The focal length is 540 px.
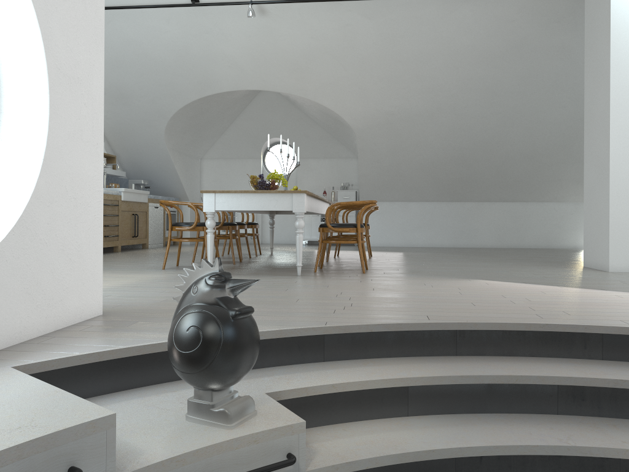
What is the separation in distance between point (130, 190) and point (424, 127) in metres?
5.02

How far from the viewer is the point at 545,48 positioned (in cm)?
791

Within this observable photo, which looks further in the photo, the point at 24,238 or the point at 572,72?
the point at 572,72

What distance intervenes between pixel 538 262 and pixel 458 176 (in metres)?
3.58

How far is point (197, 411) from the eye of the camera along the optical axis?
6.09ft

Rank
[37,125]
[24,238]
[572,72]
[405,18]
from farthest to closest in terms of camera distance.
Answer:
1. [572,72]
2. [405,18]
3. [37,125]
4. [24,238]

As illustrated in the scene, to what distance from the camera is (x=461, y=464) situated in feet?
6.86

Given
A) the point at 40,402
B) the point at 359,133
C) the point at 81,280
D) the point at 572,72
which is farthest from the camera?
the point at 359,133

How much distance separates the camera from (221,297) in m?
1.87

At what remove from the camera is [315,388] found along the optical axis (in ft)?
7.49

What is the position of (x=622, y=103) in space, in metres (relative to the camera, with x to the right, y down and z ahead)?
(3.23, -1.22, 5.70)

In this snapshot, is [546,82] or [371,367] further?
[546,82]

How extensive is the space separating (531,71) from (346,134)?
3419 mm

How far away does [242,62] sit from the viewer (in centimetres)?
848

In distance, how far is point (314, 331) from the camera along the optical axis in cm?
265

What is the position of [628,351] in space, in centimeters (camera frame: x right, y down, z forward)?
(156, 66, 271)

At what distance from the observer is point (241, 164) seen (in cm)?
1207

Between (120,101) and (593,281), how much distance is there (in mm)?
7766

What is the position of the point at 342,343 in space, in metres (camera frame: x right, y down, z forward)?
(0.14, 0.61, 2.70)

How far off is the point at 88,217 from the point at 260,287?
5.40ft

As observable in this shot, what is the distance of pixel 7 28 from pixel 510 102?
7.86 meters

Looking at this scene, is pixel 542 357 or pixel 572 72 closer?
pixel 542 357

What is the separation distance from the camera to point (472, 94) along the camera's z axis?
868 cm
